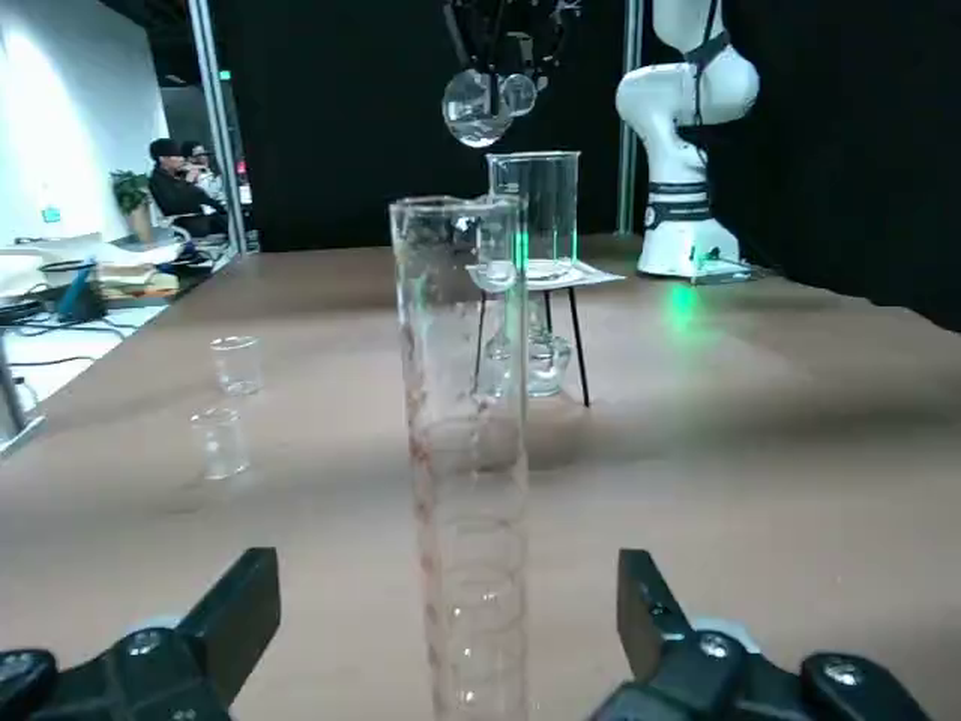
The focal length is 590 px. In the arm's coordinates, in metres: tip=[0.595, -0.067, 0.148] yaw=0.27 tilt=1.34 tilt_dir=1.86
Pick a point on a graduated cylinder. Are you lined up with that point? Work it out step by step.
Graduated cylinder: at (463, 451)
Spot straight below the gripper: (452, 557)
Error right in the image ≈ 0.006 m
Error up in the image ≈ -0.008 m (measured in the arm's xy plane; from this camera angle, the point appears above the landing spot)
Image right, in the arm's axes = (cos(yaw), sin(yaw)) = (cos(0.27), sin(0.27)) = (0.964, 0.267)
Image up, in the arm's axes = (-sin(yaw), cos(yaw)) = (-0.267, 0.964)
Move = error right * image right + error up * image up = 0.006 * (0.964, 0.267) + (-0.008) * (-0.267, 0.964) = (0.008, -0.006) m
New position = tip + move = (0.595, -0.067) + (0.008, -0.006) = (0.603, -0.073) m
Distance to move = sqrt(0.008^2 + (-0.006)^2) = 0.010 m
Lined up (within 0.02 m)? 0.010 < 0.02, so yes
